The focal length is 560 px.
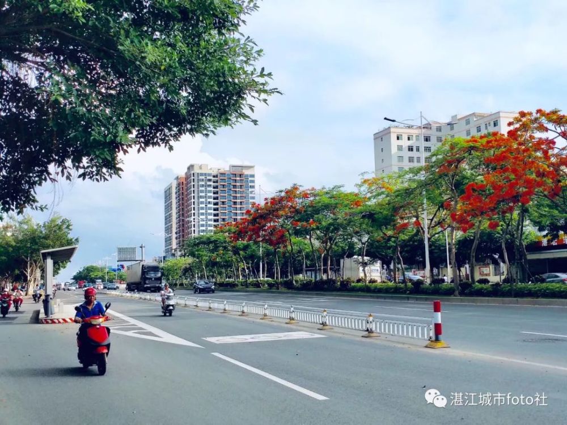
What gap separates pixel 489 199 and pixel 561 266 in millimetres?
28095

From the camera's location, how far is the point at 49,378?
9430 mm

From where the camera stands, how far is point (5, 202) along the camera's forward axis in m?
10.6

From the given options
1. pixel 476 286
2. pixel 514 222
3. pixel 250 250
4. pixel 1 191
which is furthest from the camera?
pixel 250 250

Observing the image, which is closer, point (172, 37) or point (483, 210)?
point (172, 37)

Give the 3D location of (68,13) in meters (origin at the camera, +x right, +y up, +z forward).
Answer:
(-3.05, 2.84, 7.95)

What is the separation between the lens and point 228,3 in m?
9.27

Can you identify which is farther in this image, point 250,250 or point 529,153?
point 250,250

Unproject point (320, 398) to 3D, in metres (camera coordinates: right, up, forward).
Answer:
(0.50, -2.49, 7.50)

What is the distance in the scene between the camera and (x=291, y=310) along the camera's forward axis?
62.7 ft

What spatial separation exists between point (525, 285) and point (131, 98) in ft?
77.8

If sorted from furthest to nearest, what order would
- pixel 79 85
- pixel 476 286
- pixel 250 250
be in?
pixel 250 250 → pixel 476 286 → pixel 79 85

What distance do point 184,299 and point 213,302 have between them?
185 inches

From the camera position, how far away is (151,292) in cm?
6762

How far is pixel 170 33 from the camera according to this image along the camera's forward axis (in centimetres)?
934

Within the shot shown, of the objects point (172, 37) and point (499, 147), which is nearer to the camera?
point (172, 37)

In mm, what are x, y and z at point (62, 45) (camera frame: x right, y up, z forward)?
(-3709, 2797, 9359)

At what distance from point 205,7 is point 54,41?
2695 mm

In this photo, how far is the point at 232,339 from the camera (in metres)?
14.7

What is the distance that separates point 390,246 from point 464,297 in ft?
77.4

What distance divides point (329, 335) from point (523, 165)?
14.5m

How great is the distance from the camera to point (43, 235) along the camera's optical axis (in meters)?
56.8

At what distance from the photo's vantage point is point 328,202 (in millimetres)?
41625
